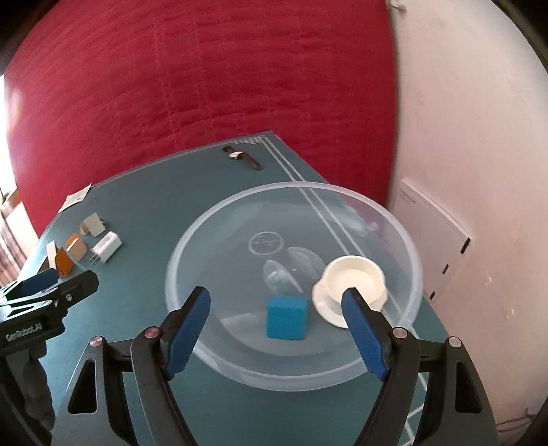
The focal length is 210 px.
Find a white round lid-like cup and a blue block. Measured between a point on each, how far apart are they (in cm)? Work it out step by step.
White round lid-like cup: at (347, 271), depth ≈ 17.3 cm
Blue block: at (286, 313), depth ≈ 15.1 cm
Gap in the image plane ≈ 6.0 cm
Depth gap = 17.3 - 15.1 = 2.2 cm
Total distance = sqrt(gap in the image plane^2 + depth gap^2) = sqrt(6.0^2 + 2.2^2) = 6.4 cm
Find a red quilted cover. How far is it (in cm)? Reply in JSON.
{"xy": [215, 89], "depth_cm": 49.1}
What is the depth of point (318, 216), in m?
0.26
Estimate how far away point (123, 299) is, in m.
0.19
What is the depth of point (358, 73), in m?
0.52
